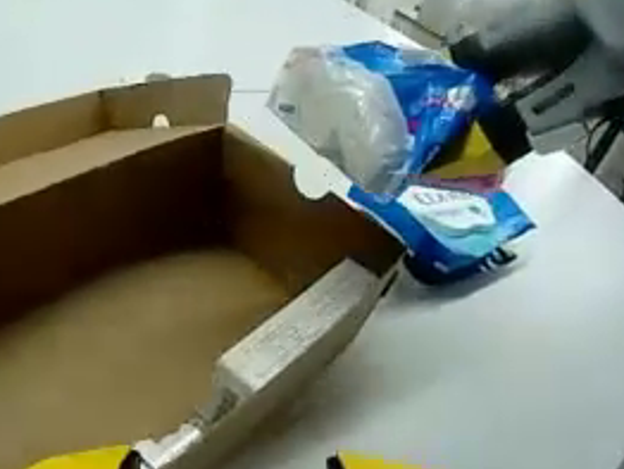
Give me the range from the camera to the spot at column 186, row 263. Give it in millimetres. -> The depth is 345 mm.
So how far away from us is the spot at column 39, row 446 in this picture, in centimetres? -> 21 cm or so.
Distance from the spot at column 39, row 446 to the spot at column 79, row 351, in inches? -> Around 3 in, point to point.
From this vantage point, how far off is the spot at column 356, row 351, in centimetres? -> Its depth is about 34 cm.
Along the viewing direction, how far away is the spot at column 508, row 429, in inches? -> Close to 13 in.
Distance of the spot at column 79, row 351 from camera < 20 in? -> Yes.
